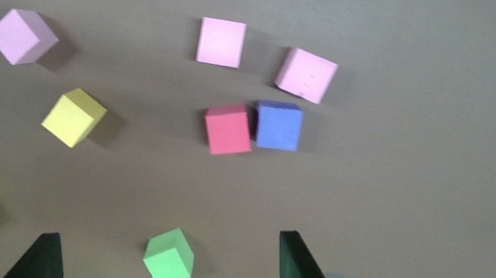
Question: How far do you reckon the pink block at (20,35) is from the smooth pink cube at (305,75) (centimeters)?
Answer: 41.7 centimetres

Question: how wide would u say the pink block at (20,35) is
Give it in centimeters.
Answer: 8.3 centimetres

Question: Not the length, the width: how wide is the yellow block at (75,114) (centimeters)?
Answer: 6.5 centimetres

